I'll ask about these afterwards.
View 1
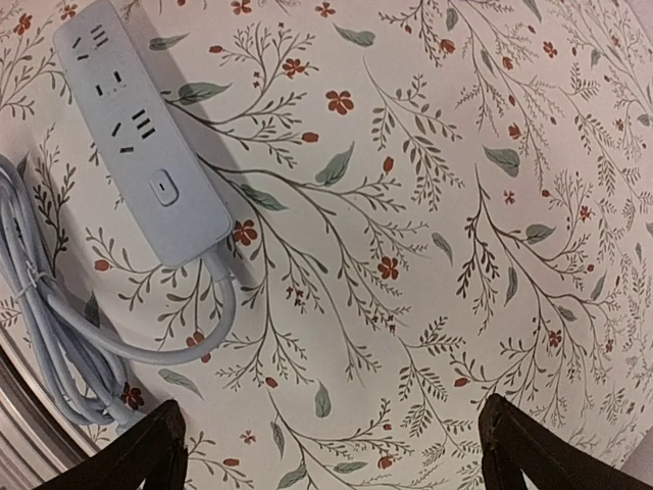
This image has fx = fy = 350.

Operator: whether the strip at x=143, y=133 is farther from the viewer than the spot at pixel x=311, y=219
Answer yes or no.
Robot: No
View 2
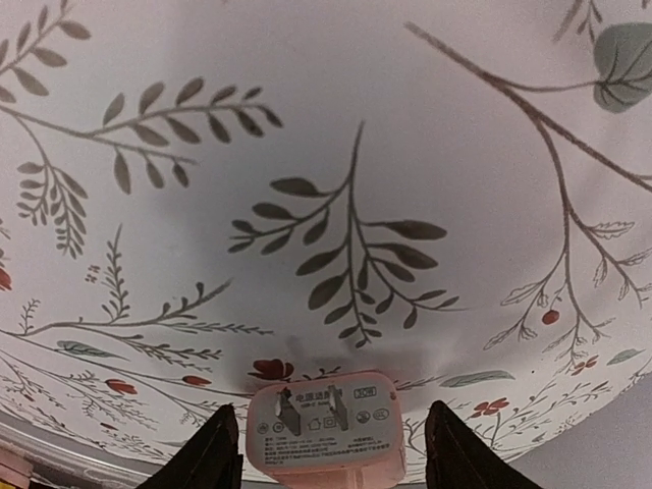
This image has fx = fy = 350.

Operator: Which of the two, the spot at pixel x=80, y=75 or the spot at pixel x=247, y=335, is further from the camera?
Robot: The spot at pixel x=247, y=335 is further away.
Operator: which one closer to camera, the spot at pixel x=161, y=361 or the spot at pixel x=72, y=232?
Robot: The spot at pixel x=72, y=232 is closer to the camera.
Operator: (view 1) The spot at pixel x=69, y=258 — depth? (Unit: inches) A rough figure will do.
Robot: It's 7 inches away.
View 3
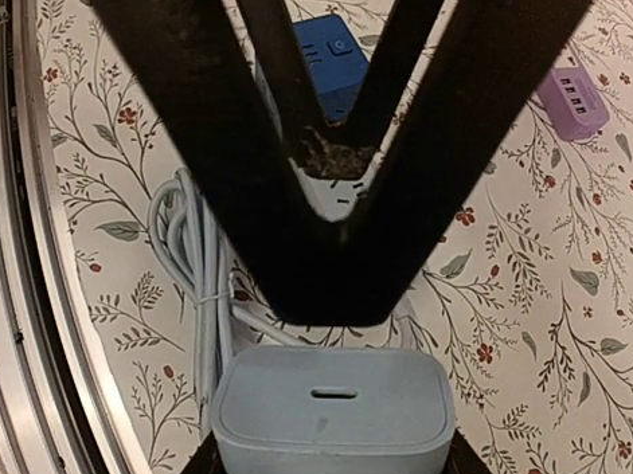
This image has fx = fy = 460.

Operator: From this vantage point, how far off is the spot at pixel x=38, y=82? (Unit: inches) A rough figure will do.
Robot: The camera is 13 inches from the spot at pixel x=38, y=82.
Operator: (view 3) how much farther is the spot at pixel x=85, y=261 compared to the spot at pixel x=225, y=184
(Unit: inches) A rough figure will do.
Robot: It's 10 inches deeper.
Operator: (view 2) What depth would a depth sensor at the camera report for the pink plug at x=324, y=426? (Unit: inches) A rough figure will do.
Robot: 3 inches or so.
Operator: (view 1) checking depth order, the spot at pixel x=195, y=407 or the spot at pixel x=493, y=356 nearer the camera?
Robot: the spot at pixel x=195, y=407
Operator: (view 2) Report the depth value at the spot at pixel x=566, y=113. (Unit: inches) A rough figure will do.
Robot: I'd say 2 inches.
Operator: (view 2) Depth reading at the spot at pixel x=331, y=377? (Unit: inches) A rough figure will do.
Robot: 4 inches.
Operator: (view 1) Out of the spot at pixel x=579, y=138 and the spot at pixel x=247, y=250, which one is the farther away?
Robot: The spot at pixel x=579, y=138, it's more distant.
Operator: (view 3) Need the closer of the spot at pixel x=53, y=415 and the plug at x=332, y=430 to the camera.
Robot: The plug at x=332, y=430 is the nearer one.
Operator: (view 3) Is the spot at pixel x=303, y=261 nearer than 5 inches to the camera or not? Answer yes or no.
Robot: Yes
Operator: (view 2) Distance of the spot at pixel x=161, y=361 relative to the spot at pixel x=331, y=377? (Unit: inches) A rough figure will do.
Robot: Around 2 inches, point to point.
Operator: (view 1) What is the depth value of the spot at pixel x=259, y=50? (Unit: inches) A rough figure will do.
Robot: It's about 7 inches away.
